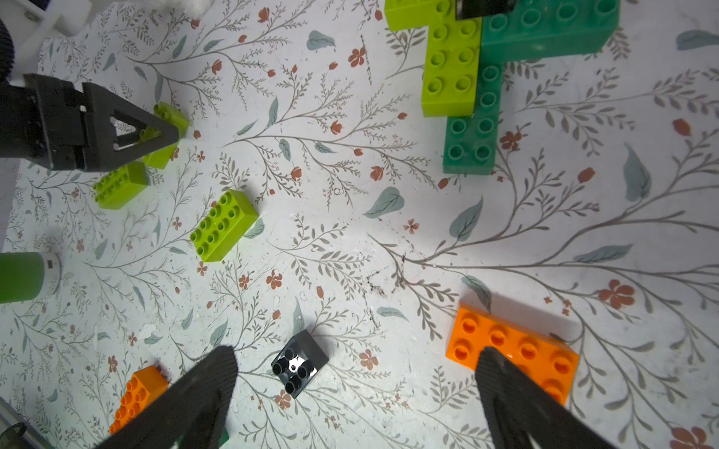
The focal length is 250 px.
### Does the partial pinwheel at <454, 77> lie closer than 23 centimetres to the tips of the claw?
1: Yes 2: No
1

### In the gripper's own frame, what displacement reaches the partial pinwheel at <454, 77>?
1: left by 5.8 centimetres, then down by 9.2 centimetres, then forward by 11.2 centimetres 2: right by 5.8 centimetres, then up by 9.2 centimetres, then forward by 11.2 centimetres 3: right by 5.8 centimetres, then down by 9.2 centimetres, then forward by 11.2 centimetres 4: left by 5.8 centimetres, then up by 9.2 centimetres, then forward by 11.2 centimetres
2

